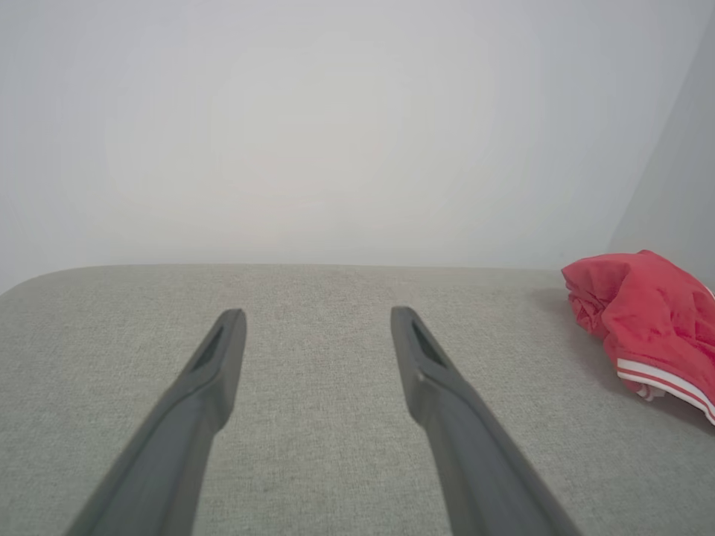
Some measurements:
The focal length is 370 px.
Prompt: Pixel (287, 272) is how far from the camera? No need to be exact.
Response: 45 centimeters

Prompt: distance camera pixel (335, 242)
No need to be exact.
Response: 67 centimeters

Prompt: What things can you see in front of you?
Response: I can see a crumpled red cloth item with white stripes on a grey surface, pale walls, and my two gripper fingers.

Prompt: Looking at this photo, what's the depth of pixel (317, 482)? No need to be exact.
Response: 23 centimeters

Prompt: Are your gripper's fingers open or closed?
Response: Open

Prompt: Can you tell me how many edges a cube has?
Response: A cube has twelve edges.

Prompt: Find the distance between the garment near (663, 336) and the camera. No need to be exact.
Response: 32 centimeters

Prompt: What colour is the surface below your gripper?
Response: Grey

